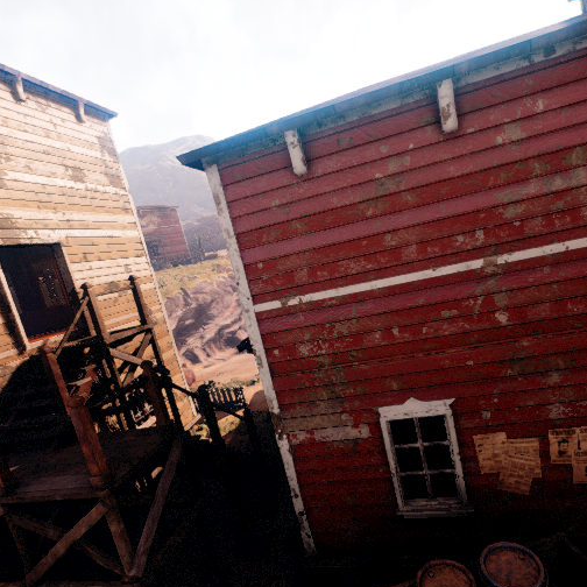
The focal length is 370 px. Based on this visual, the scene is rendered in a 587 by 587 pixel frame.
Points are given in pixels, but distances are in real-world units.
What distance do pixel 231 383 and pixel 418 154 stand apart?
1650 cm

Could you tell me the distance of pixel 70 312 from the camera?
44.7 feet

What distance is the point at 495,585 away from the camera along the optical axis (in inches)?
136

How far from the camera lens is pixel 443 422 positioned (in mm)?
8567

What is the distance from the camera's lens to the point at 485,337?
4477 mm

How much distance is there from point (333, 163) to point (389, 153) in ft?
2.22

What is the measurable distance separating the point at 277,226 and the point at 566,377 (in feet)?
13.3

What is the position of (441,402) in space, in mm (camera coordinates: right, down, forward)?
(1957, 1430, 4707)

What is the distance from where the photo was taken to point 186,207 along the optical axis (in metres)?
72.7

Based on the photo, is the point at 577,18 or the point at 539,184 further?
the point at 577,18

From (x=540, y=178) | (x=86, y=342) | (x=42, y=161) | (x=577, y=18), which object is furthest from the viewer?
(x=42, y=161)

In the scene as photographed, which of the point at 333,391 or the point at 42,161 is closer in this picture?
the point at 333,391

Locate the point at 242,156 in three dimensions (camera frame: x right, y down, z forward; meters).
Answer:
(-0.63, -1.75, 4.95)

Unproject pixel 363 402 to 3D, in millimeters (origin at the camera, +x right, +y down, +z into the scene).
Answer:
(985, 1508, 5026)

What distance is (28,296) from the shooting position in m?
14.1

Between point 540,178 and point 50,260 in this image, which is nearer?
point 540,178

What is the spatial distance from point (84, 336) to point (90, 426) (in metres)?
5.62

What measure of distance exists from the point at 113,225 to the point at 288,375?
8637 millimetres

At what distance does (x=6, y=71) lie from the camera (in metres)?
9.08

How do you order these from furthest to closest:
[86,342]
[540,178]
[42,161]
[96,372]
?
1. [42,161]
2. [86,342]
3. [96,372]
4. [540,178]

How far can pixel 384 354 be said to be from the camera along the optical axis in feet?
15.9

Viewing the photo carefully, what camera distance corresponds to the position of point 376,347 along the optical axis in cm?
487

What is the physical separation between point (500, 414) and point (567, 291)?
171 cm
